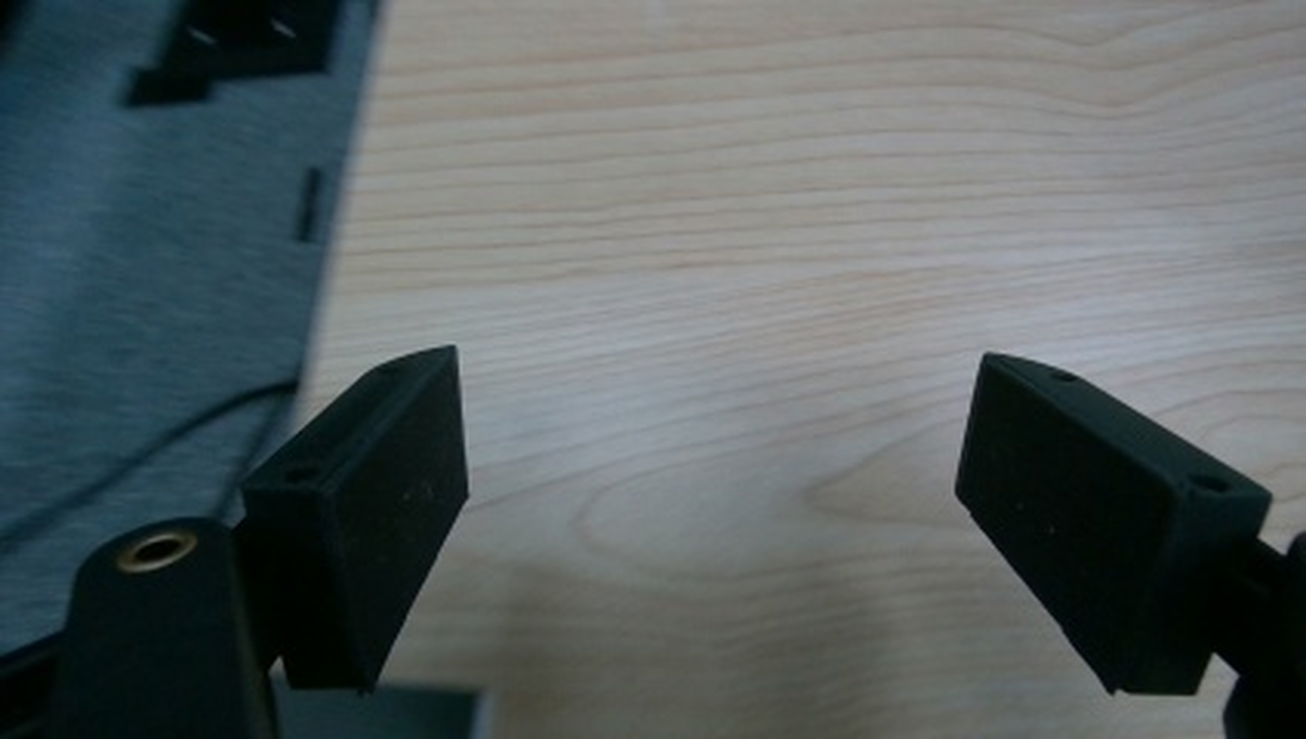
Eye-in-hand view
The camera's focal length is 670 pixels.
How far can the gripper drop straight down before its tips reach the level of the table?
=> 2 centimeters
